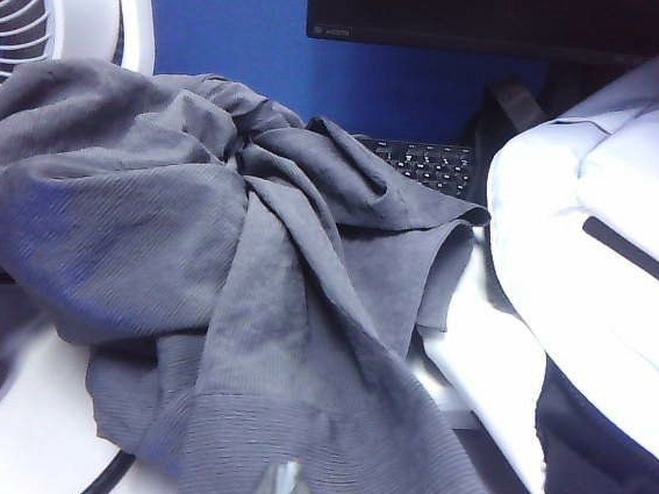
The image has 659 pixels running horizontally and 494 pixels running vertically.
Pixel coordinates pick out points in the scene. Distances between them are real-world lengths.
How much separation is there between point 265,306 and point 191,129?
0.122 meters

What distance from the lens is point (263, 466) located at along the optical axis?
196mm

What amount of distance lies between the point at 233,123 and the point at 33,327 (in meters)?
0.199

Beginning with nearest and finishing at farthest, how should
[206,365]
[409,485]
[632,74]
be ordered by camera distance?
[409,485] < [206,365] < [632,74]

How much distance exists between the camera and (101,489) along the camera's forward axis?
25.6 centimetres

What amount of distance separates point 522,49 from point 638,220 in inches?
12.14

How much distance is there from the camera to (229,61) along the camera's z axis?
2.033 feet

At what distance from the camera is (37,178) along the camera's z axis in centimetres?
22.2

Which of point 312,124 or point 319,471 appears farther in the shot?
point 312,124

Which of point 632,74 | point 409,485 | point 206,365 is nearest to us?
point 409,485

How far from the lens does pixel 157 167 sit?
0.819 feet

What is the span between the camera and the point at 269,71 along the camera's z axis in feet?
2.057

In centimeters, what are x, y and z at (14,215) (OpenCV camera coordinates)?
(-13.1, -1.3, 22.4)

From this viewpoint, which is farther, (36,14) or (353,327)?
(36,14)

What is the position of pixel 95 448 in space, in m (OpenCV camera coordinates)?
(-0.124, 0.107, 0.282)

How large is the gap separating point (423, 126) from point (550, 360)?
0.464 meters

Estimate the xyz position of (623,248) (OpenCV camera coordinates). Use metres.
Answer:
(0.144, 0.001, 0.258)

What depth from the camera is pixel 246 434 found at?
0.204 metres

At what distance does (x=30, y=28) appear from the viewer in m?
0.381

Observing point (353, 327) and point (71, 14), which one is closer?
point (353, 327)

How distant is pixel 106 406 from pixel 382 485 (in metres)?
0.146

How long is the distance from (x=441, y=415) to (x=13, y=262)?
7.47 inches

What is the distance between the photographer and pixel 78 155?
0.241 metres
